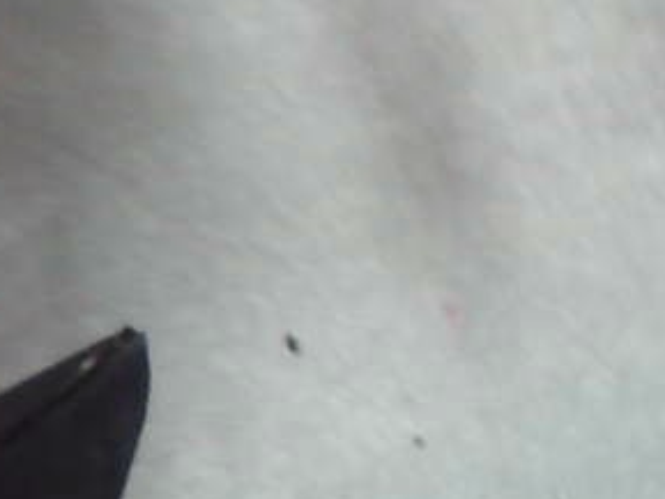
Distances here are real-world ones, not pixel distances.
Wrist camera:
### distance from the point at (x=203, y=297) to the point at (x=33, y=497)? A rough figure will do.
approx. 17 cm

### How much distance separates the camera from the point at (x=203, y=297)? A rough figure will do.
approx. 28 cm

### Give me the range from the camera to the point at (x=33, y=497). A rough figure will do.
approx. 11 cm

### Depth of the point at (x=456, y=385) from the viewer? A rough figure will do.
approx. 29 cm

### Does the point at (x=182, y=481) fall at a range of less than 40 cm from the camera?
yes

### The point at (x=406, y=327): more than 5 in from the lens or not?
yes

